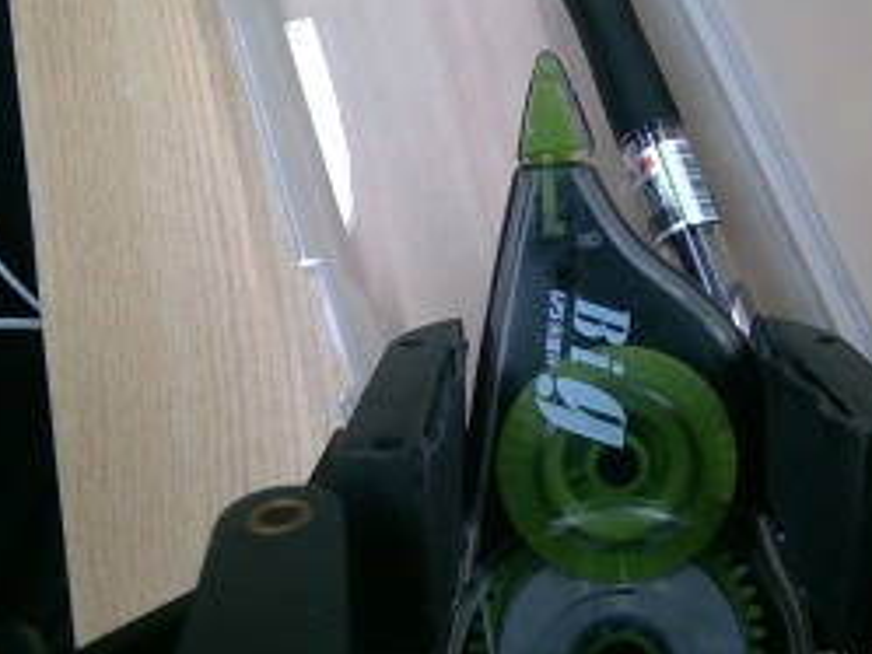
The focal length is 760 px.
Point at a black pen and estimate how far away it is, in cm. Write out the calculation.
Location: (663, 162)
Edges: (613, 136), (678, 110)
Size in the image = sqrt((678 - 613)**2 + (136 - 110)**2) = 70 px
True size ~ 1.2 cm
Distance = focal length * true size / size in the image = 760 * 1.2 / 70 = 13.0 cm
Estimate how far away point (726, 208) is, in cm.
13.4
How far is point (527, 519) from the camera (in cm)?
8.8
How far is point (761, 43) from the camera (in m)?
0.14
